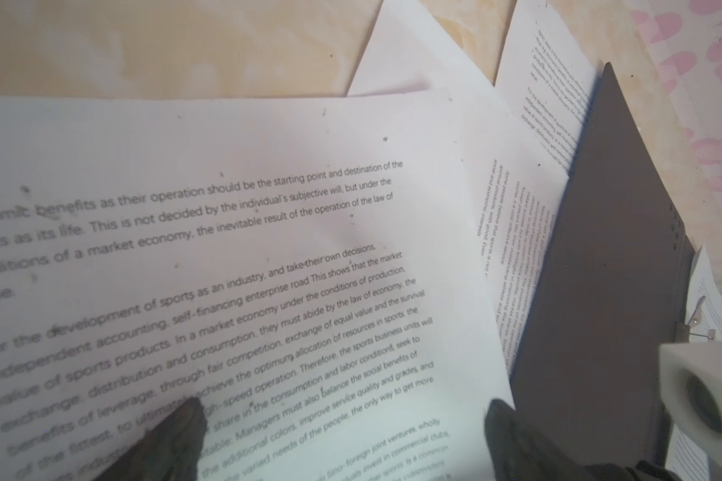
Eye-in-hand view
**Question:** Right or left: which way to slide the gripper toward the sheet at <231, 253>?
**Answer:** left

**Question:** Hand frame: the sheet at <231, 253>'s up/down offset from the tool axis (millimeters)?
**Answer:** up 40

**Question:** if the hand moves 15 millimeters straight ahead, does it still fall short of the sheet at <231, 253>
**Answer:** yes

